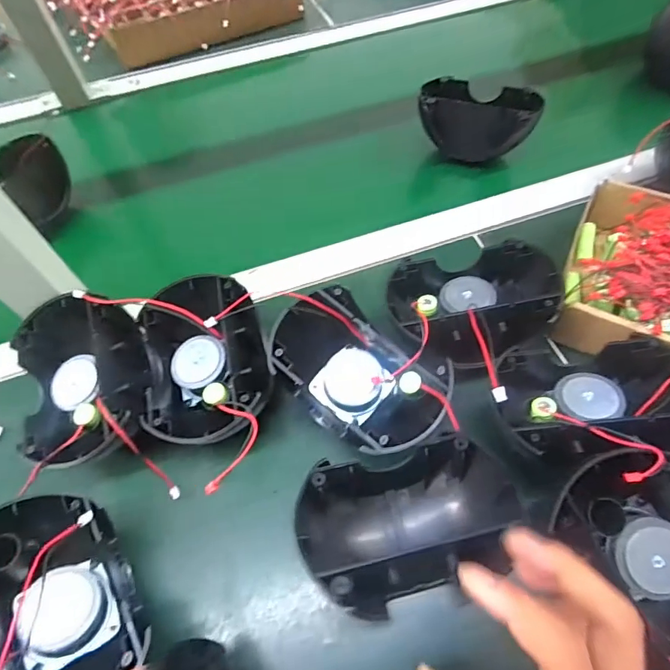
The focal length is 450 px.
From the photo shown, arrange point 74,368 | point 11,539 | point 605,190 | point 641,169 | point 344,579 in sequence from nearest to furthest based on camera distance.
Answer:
point 344,579 < point 11,539 < point 74,368 < point 605,190 < point 641,169

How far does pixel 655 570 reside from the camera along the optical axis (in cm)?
26.0

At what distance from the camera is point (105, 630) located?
0.937 ft

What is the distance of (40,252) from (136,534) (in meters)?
0.233

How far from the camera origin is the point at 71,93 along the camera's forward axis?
2.120 ft

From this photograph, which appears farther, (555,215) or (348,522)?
(555,215)

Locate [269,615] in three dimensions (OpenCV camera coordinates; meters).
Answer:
(-0.044, 0.189, 0.304)

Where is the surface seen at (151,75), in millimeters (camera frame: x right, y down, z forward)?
(-277, -392, 685)

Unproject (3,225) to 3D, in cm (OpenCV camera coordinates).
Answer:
(-23.2, -7.7, 31.8)

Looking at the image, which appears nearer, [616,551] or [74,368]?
[616,551]

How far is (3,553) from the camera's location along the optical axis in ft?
0.881

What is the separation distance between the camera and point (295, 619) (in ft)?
0.997

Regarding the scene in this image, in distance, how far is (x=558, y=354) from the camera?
397 millimetres

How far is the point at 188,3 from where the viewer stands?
2.286 ft

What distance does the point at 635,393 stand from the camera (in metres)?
0.345

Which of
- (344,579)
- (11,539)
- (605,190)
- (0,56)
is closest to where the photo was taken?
(344,579)

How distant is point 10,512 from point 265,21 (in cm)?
73.7

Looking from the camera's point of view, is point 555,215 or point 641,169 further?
point 641,169

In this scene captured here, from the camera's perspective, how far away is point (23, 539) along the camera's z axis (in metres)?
0.273

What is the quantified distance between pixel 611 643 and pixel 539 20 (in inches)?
40.25

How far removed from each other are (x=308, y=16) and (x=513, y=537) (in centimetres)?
84.8

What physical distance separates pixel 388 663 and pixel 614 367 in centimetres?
27.0

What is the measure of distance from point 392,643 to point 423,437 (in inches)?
5.22
